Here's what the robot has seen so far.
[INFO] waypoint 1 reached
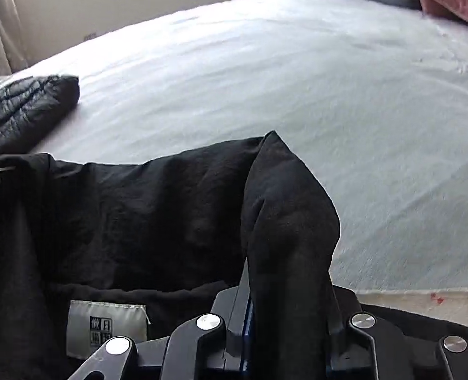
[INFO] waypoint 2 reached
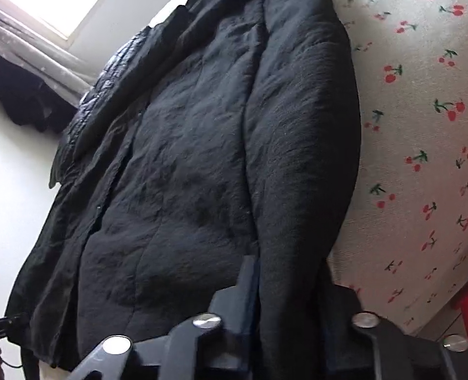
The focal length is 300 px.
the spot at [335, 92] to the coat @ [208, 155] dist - 0.09 metres
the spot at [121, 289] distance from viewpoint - 0.19 metres
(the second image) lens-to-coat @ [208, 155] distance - 0.19 metres
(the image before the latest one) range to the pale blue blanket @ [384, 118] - 0.29 metres
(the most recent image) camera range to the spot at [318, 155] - 0.11 metres
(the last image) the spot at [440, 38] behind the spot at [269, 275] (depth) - 0.04 metres
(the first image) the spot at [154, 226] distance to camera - 0.18 metres
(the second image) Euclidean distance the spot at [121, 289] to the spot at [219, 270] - 0.09 metres
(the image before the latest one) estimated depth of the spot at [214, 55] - 0.51 metres
